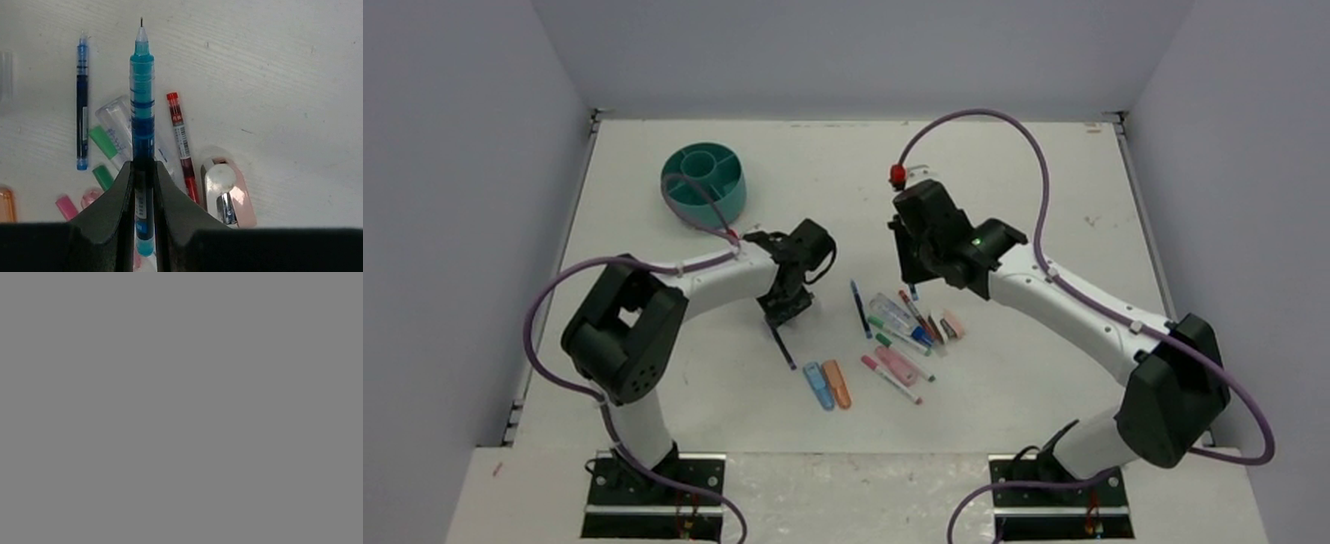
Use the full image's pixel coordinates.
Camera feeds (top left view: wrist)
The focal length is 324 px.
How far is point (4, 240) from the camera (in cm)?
3.4
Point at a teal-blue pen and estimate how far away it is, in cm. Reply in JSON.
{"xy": [142, 84], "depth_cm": 12.3}
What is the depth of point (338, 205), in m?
0.29
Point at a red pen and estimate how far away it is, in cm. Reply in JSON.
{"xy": [180, 143], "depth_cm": 28.2}
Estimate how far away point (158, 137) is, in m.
0.29
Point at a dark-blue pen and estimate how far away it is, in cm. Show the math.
Location: (82, 105)
Edges: (82, 37), (82, 169)
Apparent span = 169 - 37 = 132 px
True span ~ 11.7 cm
Depth = focal length * true span / apparent span = 324 * 11.7 / 132 = 28.7 cm
